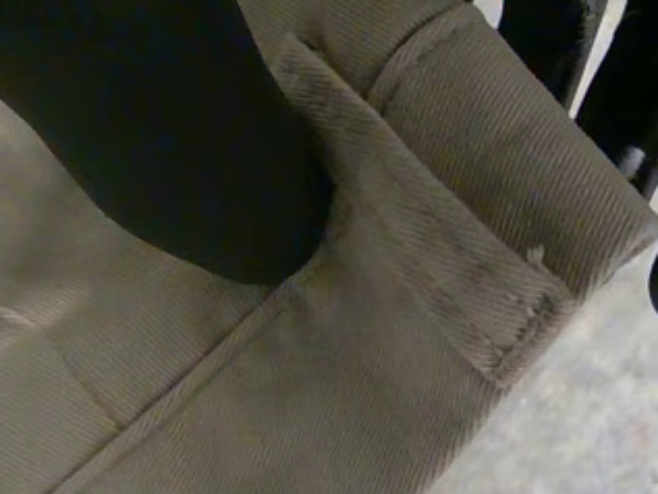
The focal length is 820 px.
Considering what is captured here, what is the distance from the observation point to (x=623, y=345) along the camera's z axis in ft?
2.223

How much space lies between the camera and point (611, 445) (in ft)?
2.129

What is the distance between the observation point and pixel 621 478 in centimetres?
63.6

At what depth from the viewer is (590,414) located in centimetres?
66.5

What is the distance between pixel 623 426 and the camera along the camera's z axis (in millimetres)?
652
